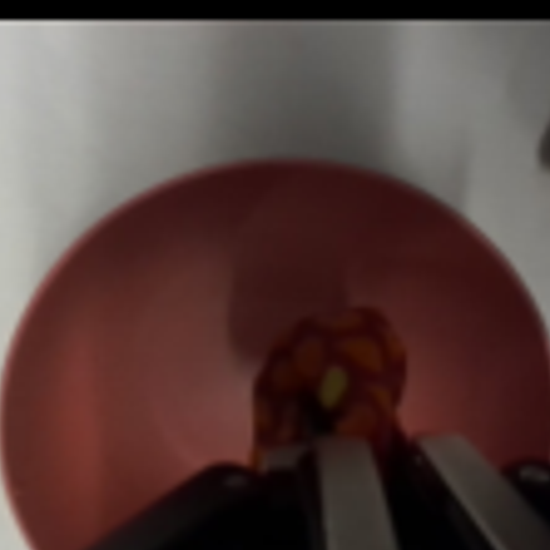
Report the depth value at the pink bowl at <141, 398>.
0.225 metres
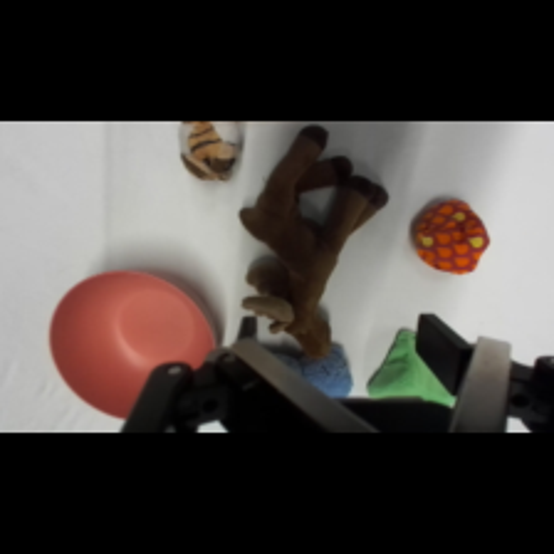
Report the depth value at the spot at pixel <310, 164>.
0.287 metres
